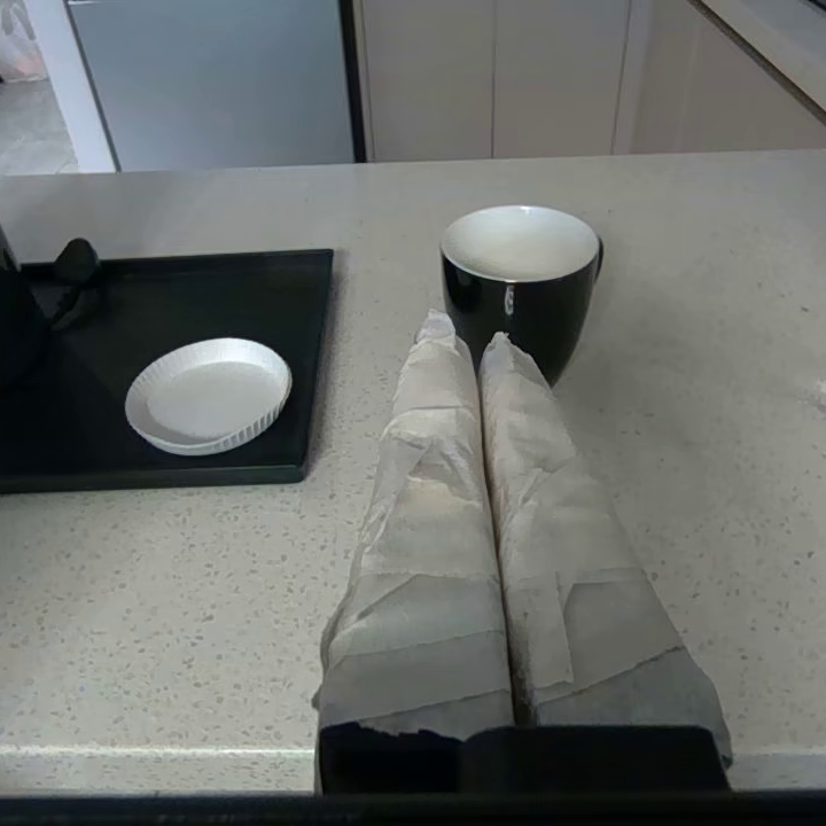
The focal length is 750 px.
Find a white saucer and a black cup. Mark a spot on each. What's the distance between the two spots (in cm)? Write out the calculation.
White saucer: at (207, 397), depth ≈ 46.8 cm
Black cup: at (517, 250), depth ≈ 44.4 cm
Offset in the image plane ≈ 21.1 cm
Depth offset = 46.8 - 44.4 = 2.4 cm
Straight-line distance = √(offset in the image plane² + depth offset²) = √(21.1² + 2.4²) = 21.2 cm
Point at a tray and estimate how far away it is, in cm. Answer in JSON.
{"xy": [44, 437], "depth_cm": 44.4}
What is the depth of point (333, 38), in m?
1.689
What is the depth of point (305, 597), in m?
0.360
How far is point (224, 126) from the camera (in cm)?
183.5
